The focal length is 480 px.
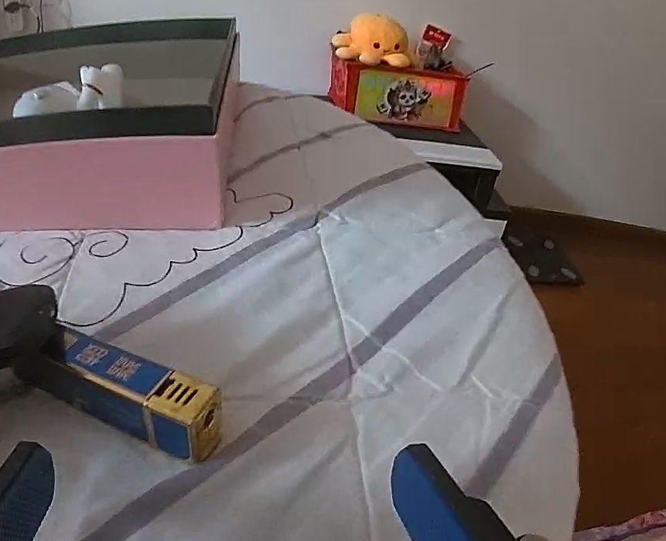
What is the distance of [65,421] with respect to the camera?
0.406ft

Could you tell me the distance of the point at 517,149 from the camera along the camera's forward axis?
60.02 inches

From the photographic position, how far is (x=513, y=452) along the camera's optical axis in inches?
5.51

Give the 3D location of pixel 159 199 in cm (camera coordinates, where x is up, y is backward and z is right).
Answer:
(3.2, -20.1, -7.5)

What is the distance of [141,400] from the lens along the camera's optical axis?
11.6 centimetres

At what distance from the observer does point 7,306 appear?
4.71 inches

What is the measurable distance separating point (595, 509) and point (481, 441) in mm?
1041

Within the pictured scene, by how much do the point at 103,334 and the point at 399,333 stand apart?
4.17 inches

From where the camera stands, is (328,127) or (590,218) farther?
(590,218)

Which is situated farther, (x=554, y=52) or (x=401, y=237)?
(x=554, y=52)

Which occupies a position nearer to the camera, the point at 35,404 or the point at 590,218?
the point at 35,404

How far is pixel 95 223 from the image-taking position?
0.203 m

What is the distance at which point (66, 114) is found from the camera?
17.2 centimetres

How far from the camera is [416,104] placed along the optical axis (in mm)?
1167

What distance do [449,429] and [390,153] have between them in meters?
0.193

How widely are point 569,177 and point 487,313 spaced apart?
1686 millimetres

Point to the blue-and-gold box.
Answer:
[143, 397]

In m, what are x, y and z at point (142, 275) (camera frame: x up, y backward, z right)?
(-0.001, -0.181, -0.075)
